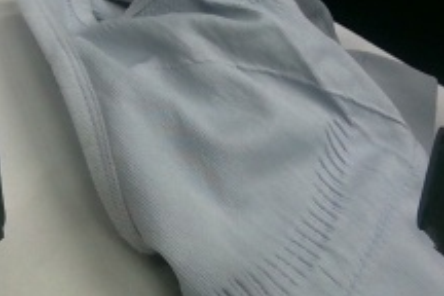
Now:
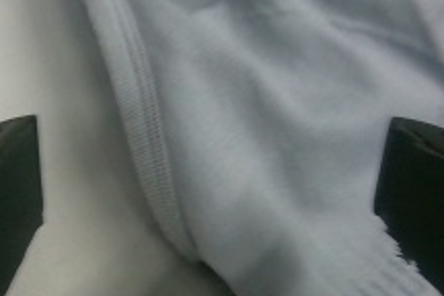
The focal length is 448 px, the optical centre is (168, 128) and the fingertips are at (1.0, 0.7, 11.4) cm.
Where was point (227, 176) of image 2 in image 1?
[163, 184]
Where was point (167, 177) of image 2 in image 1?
[116, 186]
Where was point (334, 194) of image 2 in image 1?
[245, 192]
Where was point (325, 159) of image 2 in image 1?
[236, 167]
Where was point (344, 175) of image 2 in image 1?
[252, 178]
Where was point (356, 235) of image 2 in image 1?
[265, 222]
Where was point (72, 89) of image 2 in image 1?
[42, 132]
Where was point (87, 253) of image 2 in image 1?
[61, 257]
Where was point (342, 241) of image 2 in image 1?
[253, 227]
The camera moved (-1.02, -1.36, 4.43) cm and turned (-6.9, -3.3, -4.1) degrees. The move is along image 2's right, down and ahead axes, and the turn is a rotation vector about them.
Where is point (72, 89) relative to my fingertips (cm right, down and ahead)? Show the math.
In image 1: (42, 132)
Lens distortion: small
With the camera's turn undone = (42, 132) rotated by (6.9, 3.3, 4.1) degrees = (71, 70)
Shift in y = 70 - 89 = -19 px
Pixels from centre = 70 - 128 = -58 px
Depth = (focal length * move down - pixels from centre * move ahead) / shift = (448 * (-1.36) - (-58) * 4.43) / (-19) = (-609.28 - (-256.94)) / (-19) = -352.34 / (-19) = 18.5 cm
Right of the camera = (x - centre x) * depth / focal length = (72 - 168) * 18.5 / 448 = -4.0 cm
Down from the camera = (y - centre y) * depth / focal length = (89 - 128) * 18.5 / 448 = -1.6 cm
Offset = (right, down, depth) - fingertips = (-4.0, -1.6, 18.5) - (1.0, 0.7, 11.4) = (-5.0, -2.3, 7.1) cm
If I closed now, would that point be between the fingertips? no
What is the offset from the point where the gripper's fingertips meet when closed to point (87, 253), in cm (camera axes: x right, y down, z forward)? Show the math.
In image 1: (61, 257)
Lens distortion: small
With the camera's turn undone = (61, 257) rotated by (6.9, 3.3, 4.1) degrees = (84, 192)
Shift in y = 192 - 253 = -61 px
Pixels from centre = 192 - 128 = 64 px
Depth = (focal length * move down - pixels from centre * move ahead) / shift = (448 * (-1.36) - 64 * 4.43) / (-61) = (-609.28 - 283.52) / (-61) = -892.8 / (-61) = 14.6 cm
Right of the camera = (x - centre x) * depth / focal length = (87 - 168) * 14.6 / 448 = -2.6 cm
Down from the camera = (y - centre y) * depth / focal length = (253 - 128) * 14.6 / 448 = 4.1 cm
Offset = (right, down, depth) - fingertips = (-2.6, 4.1, 14.6) - (1.0, 0.7, 11.4) = (-3.6, 3.4, 3.2) cm
If I closed now, would that point be between the fingertips? no
